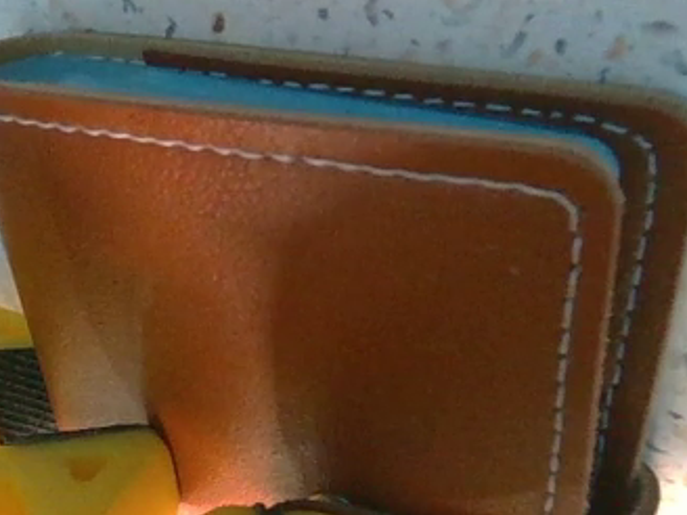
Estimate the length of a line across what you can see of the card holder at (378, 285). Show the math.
Real span ~ 7.3 cm
Edge pixels: (14, 269), (659, 347)
Span in the image = sqrt((659 - 14)**2 + (347 - 269)**2) = 650 px
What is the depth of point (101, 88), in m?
0.082
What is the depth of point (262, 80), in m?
0.084
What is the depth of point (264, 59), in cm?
8.5
